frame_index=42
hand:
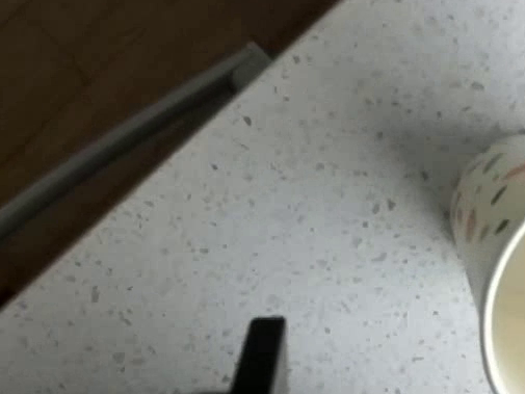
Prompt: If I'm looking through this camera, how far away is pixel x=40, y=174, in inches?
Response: 47.7 inches

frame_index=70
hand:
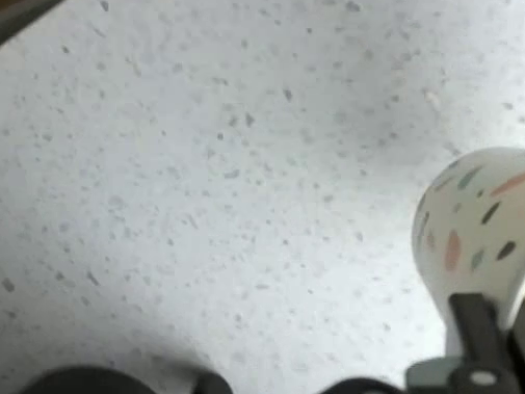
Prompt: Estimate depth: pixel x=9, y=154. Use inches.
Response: 11.7 inches

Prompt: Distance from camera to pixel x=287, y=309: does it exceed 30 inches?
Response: No

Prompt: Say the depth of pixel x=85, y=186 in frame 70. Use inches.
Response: 11.7 inches

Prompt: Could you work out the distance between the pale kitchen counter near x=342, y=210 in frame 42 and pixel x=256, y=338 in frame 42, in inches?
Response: 6.1 inches

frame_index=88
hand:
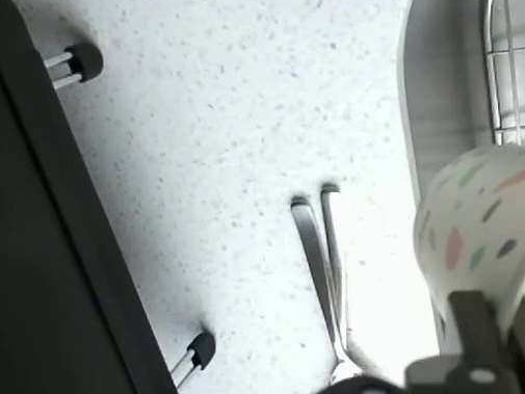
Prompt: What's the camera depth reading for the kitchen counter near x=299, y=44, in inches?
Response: 15.9 inches

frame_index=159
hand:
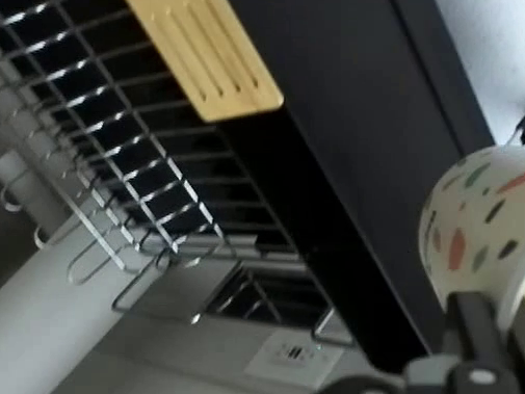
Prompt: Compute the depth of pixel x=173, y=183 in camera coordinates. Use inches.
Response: 26.7 inches

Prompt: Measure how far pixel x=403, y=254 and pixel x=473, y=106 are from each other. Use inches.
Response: 4.2 inches

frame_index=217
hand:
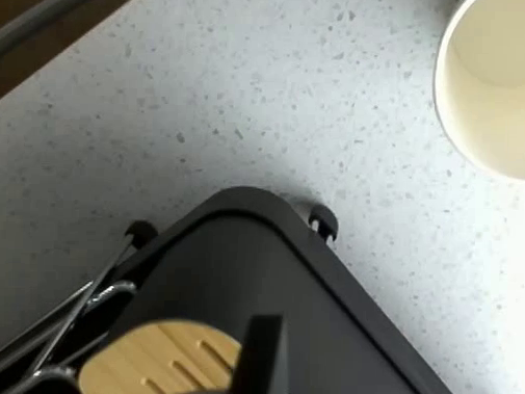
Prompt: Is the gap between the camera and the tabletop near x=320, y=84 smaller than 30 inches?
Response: Yes

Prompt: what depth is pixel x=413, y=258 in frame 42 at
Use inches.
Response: 11.7 inches

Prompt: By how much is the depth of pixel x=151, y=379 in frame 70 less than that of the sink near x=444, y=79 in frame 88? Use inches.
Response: 7.6 inches

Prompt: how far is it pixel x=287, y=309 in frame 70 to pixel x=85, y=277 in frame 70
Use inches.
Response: 3.2 inches

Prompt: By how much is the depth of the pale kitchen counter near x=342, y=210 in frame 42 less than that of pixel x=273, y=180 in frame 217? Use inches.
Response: 5.8 inches

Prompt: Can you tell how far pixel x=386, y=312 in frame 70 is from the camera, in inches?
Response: 12.0 inches

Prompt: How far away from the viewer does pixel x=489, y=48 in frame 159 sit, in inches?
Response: 19.8 inches

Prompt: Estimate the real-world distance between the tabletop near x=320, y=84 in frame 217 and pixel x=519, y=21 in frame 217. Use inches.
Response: 4.2 inches

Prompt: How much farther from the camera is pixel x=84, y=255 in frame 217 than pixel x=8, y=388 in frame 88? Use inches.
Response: 5.6 inches

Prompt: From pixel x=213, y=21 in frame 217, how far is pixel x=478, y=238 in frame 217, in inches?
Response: 7.5 inches

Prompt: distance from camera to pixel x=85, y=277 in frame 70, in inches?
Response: 12.1 inches

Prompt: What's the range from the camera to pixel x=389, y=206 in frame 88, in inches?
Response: 16.6 inches

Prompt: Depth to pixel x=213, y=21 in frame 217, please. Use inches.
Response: 16.2 inches

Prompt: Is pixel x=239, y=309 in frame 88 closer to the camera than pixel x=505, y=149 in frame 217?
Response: No

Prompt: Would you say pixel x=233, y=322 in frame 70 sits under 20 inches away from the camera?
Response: Yes

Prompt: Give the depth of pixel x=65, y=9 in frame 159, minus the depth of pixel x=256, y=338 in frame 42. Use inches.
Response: 18.4 inches

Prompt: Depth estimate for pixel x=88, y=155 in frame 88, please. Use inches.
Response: 18.8 inches

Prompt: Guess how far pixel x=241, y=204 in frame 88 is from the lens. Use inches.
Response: 17.9 inches

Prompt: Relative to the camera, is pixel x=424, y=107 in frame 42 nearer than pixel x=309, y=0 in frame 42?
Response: Yes

